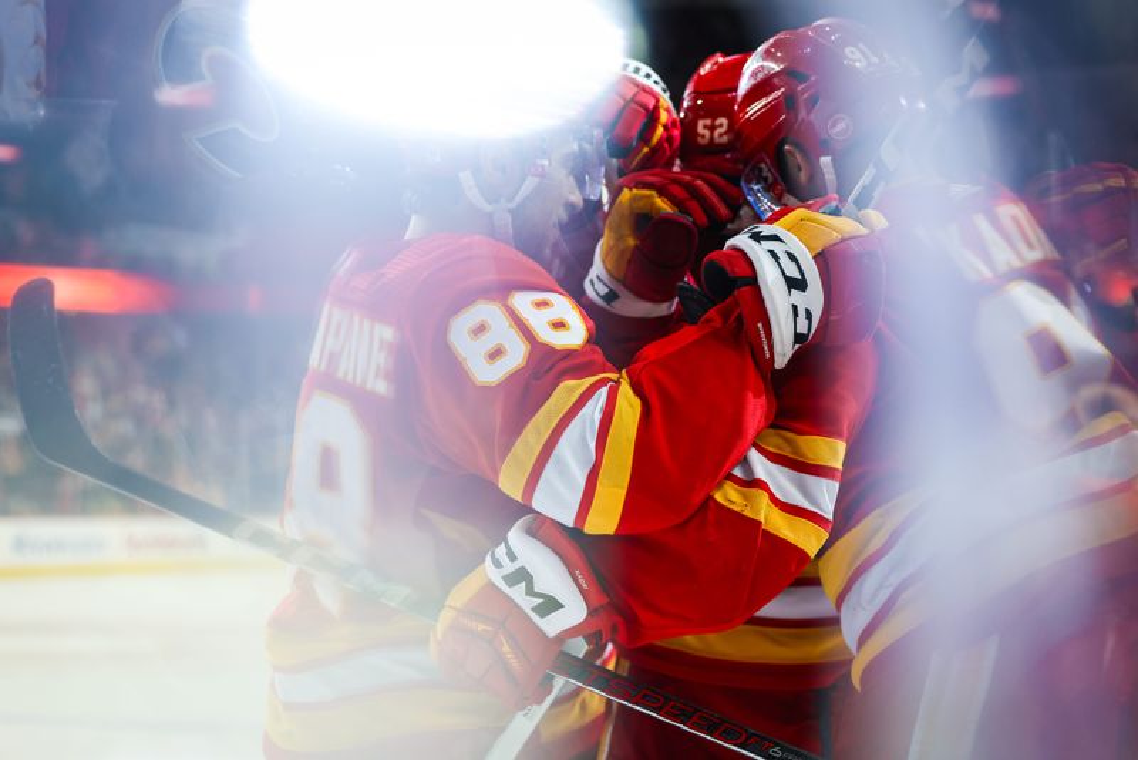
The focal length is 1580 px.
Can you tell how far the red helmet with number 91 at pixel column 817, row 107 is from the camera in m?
2.20m.
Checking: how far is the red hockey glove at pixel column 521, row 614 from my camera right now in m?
2.11m.
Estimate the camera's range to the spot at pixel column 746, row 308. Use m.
1.97m.
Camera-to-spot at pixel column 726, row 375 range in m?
1.99m.
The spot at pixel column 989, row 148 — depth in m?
1.97m.
